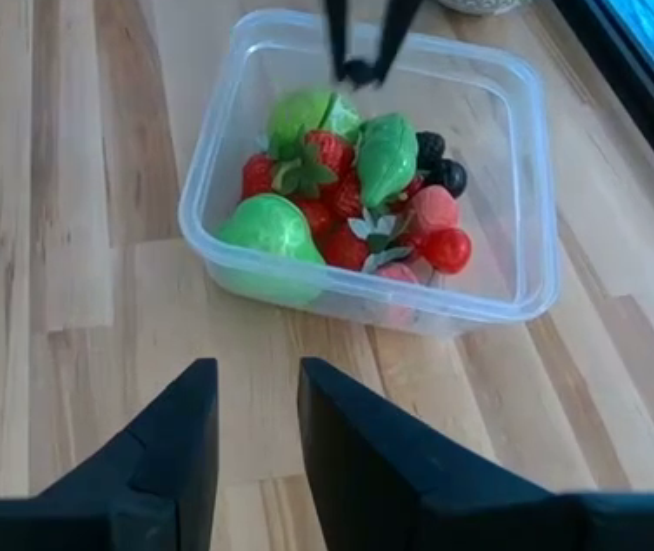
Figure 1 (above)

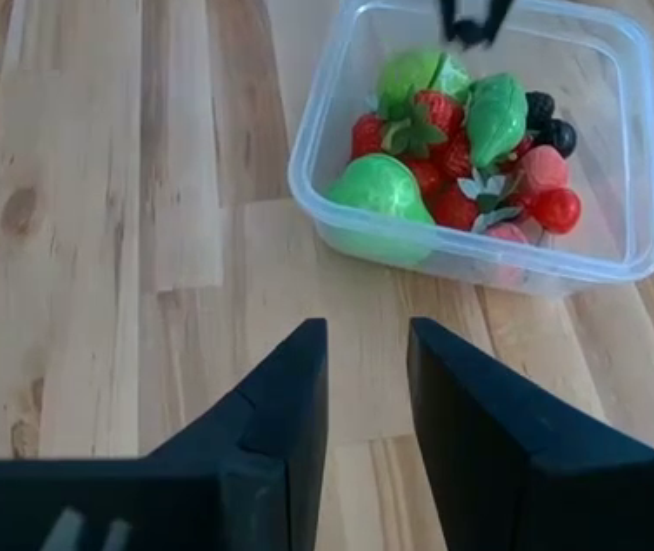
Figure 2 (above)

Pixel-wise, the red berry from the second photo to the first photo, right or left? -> left
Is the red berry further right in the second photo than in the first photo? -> yes
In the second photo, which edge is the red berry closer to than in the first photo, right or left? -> right
